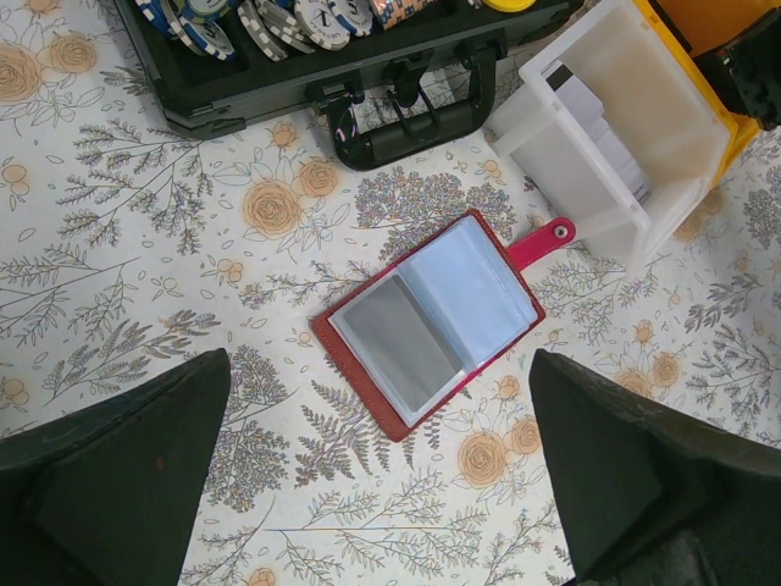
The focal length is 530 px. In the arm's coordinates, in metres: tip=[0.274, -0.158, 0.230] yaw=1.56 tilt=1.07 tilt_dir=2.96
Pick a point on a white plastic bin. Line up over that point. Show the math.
White plastic bin: at (674, 133)
Going straight down, the gripper lands at: (290, 377)
Error right in the picture ≈ 0.293 m
Error up in the picture ≈ 0.196 m
Picture right, in the arm's axes = (cos(yaw), sin(yaw)) = (cos(1.56), sin(1.56)) = (0.011, 1.000)
Picture up, in the arm's axes = (-sin(yaw), cos(yaw)) = (-1.000, 0.011)
Move = error right · picture right + error up · picture up = 0.293 · (0.011, 1.000) + 0.196 · (-1.000, 0.011) = (-0.193, 0.295) m
Target = tip + move = (0.274, -0.158) + (-0.193, 0.295) = (0.081, 0.137) m
Length of the move = √((-0.193)² + 0.295²) = 0.353 m
Lined up before moving (within 0.02 m)? 0.353 ≥ 0.02, so no
